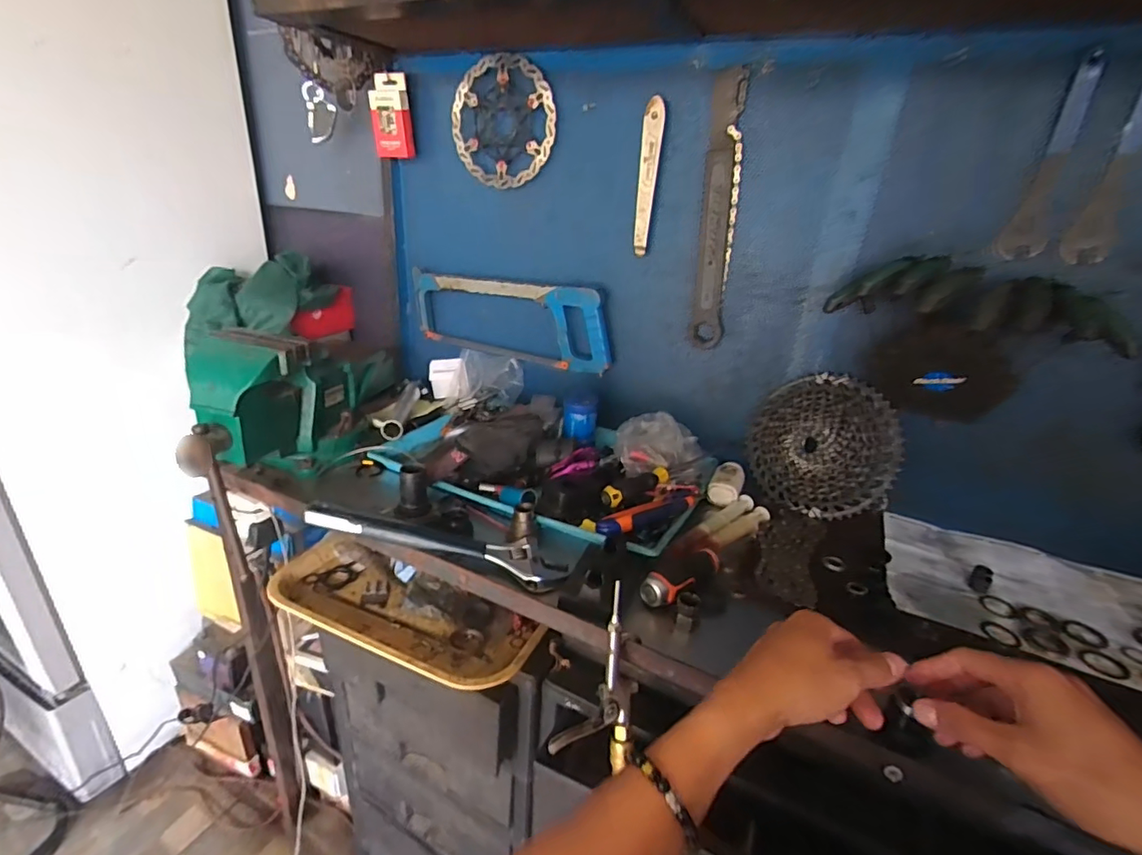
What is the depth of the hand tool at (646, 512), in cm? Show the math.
Opposite edges: (597, 532), (697, 496)
Real size parallel to the image plane ≈ 13.4 cm
Size in the image = √((697 − 597)² + (532 − 496)²) = 106 px
Focal length ≈ 520 px
Depth = focal length × real size ÷ size in the image = 520 × 13.4 ÷ 106 = 65.7 cm
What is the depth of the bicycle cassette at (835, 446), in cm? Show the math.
Opposite edges: (747, 447), (904, 447)
Real size parallel to the image plane ≈ 21.1 cm
Size in the image = 904 − 747 = 157 px
Depth = focal length × real size ÷ size in the image = 520 × 21.1 ÷ 157 = 69.9 cm
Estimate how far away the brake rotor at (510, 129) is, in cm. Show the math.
Opposite edges: (503, 53), (503, 190)
Real size parallel to the image plane ≈ 20.8 cm
Size in the image = 190 − 53 = 137 px
Depth = focal length × real size ÷ size in the image = 520 × 20.8 ÷ 137 = 78.9 cm
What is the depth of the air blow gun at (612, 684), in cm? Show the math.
Opposite edges: (620, 582), (548, 753)
Real size parallel to the image plane ≈ 16.6 cm
Size in the image = √((620 − 548)² + (753 − 582)²) = 186 px
Depth = focal length × real size ÷ size in the image = 520 × 16.6 ÷ 186 = 46.4 cm
